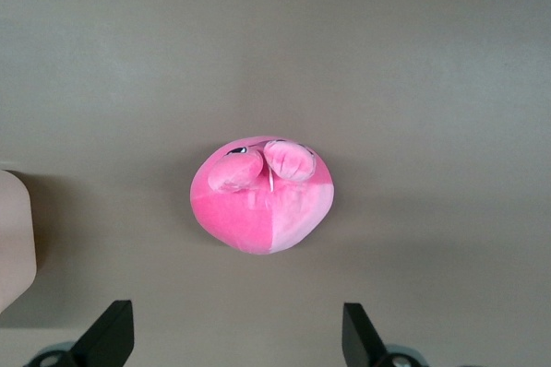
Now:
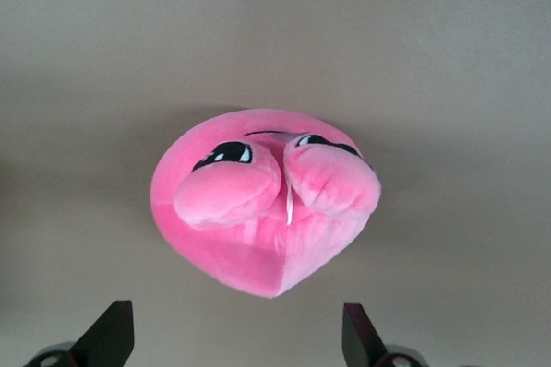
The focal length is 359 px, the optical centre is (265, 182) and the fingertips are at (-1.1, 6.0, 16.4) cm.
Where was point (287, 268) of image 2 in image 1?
[275, 218]
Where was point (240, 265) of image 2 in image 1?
[248, 224]
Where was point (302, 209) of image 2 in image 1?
[278, 182]
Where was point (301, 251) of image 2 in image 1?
[281, 207]
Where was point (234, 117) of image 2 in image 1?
[238, 141]
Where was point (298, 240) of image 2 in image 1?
[279, 200]
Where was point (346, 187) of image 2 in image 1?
[293, 157]
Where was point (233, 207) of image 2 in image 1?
[238, 171]
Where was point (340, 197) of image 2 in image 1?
[291, 164]
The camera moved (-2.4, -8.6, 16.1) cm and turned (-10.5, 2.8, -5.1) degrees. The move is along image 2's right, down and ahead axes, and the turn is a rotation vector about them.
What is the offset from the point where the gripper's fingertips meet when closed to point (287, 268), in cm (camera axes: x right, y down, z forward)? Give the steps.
Match in image 1: (275, 218)
Lens distortion: small
Without the rotation = (275, 218) rotated by (10.5, -2.8, 5.1) degrees = (257, 152)
Disparity in y = 152 - 268 = -116 px
Pixels from centre = 152 - 182 = -30 px
Depth = (focal length * move down - pixels from centre * move ahead) / disparity = (359 * (-8.6) - (-30) * 16.1) / (-116) = (-3087.4 - (-483)) / (-116) = -2604.4 / (-116) = 22.5 cm
Right of the camera = (x - centre x) * depth / focal length = (287 - 265) * 22.5 / 359 = 1.4 cm
Down from the camera = (y - centre y) * depth / focal length = (268 - 182) * 22.5 / 359 = 5.4 cm
Offset = (right, down, depth) - fingertips = (1.4, 5.4, 22.5) - (-1.1, 6.0, 16.4) = (2.5, -0.6, 6.1) cm
If I closed now, would that point be between the fingertips? no
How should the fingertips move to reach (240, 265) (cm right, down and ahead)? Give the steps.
Match in image 1: (248, 224)
Lens distortion: small
Without the rotation = (248, 224) rotated by (10.5, -2.8, 5.1) degrees = (230, 156)
Disparity in y = 156 - 265 = -109 px
Pixels from centre = 156 - 182 = -26 px
Depth = (focal length * move down - pixels from centre * move ahead) / disparity = (359 * (-8.6) - (-26) * 16.1) / (-109) = (-3087.4 - (-418.6)) / (-109) = -2668.8 / (-109) = 24.5 cm
Right of the camera = (x - centre x) * depth / focal length = (240 - 265) * 24.5 / 359 = -1.7 cm
Down from the camera = (y - centre y) * depth / focal length = (265 - 182) * 24.5 / 359 = 5.7 cm
Offset = (right, down, depth) - fingertips = (-1.7, 5.7, 24.5) - (-1.1, 6.0, 16.4) = (-0.6, -0.3, 8.1) cm
If I closed now, would that point be between the fingertips? no
